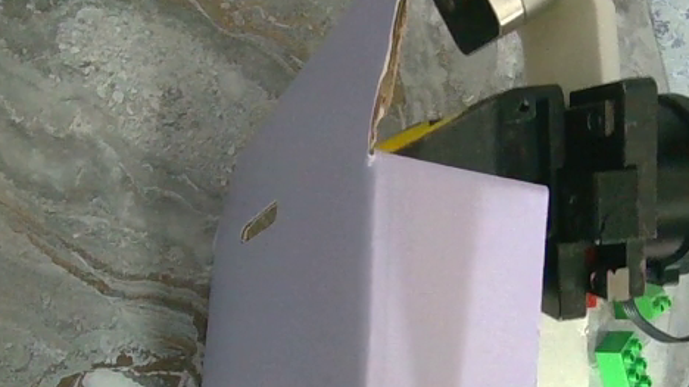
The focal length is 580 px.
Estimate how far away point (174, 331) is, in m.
0.208
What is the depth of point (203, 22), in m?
0.224
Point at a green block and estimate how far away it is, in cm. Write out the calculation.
Pixel: (623, 367)
Opposite edges: (601, 374), (646, 363)
Size in pixels = √((646 - 601)² + (374 - 363)²) = 46 px
Real size ≈ 3.4 cm
Depth = focal length × real size / size in pixels = 580 × 3.4 / 46 = 42.9 cm
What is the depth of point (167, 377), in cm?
20.5
